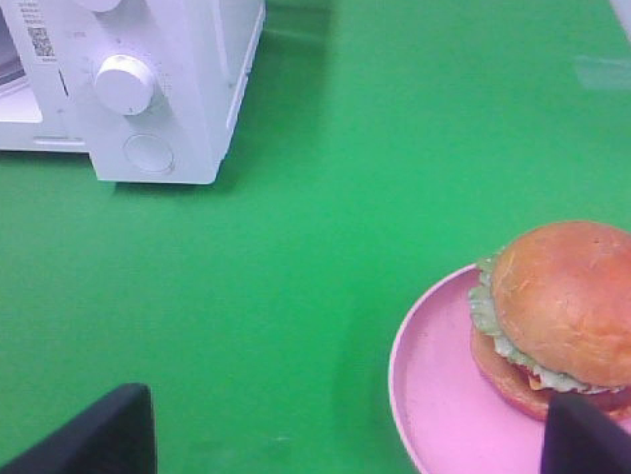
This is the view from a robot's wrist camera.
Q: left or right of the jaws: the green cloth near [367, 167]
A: I'm going with right.
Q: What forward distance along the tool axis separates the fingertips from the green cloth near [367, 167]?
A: Around 439 mm to go.
